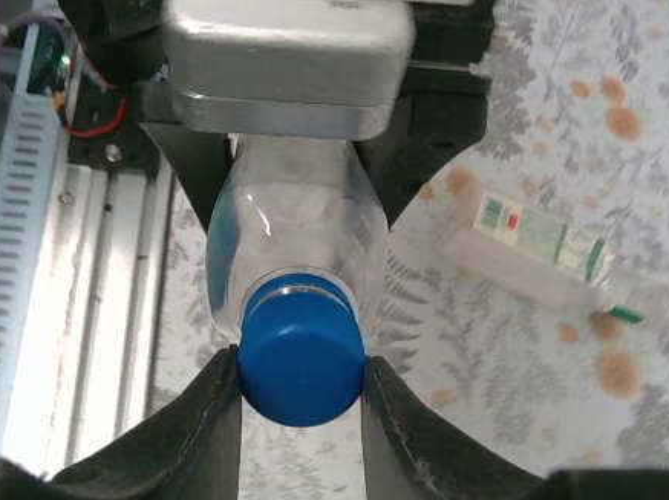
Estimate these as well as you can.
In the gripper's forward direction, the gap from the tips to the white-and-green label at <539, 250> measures 24.1 cm.
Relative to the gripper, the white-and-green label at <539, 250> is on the right.
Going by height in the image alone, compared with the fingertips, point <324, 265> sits higher.
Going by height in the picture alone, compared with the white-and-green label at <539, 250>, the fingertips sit lower.
